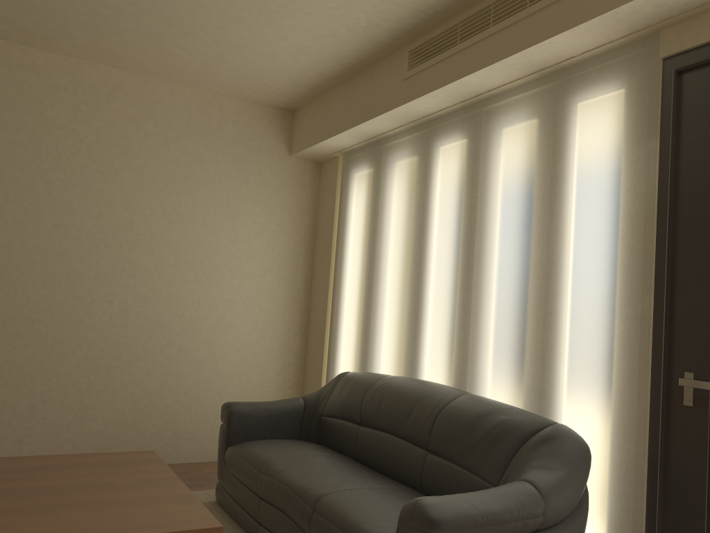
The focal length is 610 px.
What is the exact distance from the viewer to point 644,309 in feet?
8.48

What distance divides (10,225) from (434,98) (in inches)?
120

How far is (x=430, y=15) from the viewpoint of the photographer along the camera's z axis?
3513mm

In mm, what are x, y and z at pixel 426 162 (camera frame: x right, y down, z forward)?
(475, -690, 4067)

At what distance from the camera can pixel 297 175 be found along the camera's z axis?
541 cm

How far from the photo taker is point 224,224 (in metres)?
5.08

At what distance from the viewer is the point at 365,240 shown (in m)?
4.66

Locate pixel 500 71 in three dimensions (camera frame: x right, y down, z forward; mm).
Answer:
(764, -1026, 3233)

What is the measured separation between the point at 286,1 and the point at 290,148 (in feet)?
6.48

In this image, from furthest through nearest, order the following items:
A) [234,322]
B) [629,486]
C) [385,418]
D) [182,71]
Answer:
1. [234,322]
2. [182,71]
3. [385,418]
4. [629,486]

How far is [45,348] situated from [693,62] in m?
4.30

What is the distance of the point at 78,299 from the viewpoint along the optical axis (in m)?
4.51

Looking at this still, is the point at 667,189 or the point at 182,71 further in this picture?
the point at 182,71

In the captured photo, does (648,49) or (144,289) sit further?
(144,289)

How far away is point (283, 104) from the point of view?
524 cm

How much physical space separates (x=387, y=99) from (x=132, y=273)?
2.33 meters

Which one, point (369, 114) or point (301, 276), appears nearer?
point (369, 114)

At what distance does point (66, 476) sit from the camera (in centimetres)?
268

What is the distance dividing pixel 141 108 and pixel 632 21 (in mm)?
3570

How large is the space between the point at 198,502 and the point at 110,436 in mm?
2464

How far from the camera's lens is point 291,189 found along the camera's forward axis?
539cm

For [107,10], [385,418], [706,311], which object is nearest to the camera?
[706,311]

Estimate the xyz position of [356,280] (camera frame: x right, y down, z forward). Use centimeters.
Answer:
(1, 11, 472)
